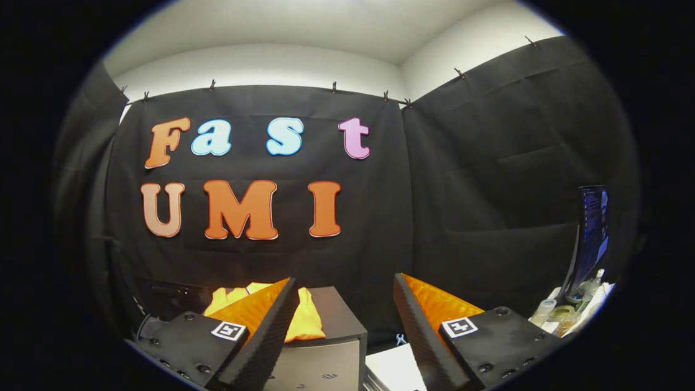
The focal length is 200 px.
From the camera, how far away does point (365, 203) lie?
3.752 ft

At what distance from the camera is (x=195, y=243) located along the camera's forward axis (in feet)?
2.63

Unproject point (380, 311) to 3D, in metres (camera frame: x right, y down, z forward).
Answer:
(0.209, 0.846, 1.086)

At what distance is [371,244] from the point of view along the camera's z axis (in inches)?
44.27

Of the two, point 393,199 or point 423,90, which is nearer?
point 393,199

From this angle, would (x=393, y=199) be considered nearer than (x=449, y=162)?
No

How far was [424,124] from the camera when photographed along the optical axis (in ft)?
3.89

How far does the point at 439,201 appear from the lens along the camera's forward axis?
105.4 centimetres

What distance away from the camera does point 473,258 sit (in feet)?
2.68

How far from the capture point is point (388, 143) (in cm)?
125.6

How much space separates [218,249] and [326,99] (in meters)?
1.21

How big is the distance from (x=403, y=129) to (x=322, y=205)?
2.776 feet

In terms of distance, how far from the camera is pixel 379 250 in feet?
3.71

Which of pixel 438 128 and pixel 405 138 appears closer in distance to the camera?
pixel 438 128

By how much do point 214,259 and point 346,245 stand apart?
0.72 m

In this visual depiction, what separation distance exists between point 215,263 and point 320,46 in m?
2.15

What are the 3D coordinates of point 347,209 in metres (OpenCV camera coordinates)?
(0.002, 0.085, 1.108)
